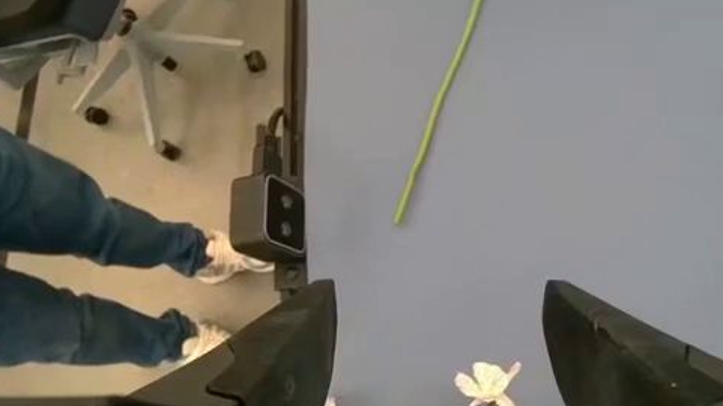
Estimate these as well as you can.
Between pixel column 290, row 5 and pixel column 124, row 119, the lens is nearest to pixel column 290, row 5.
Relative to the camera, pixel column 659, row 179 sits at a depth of twenty-six centimetres.
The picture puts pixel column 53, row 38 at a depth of one hundred twenty-two centimetres.
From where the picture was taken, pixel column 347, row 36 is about thirty-eight centimetres away.
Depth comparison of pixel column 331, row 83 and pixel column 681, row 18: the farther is pixel column 331, row 83.
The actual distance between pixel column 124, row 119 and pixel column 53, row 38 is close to fifty-four centimetres.
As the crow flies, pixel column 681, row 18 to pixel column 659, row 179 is eleven centimetres.
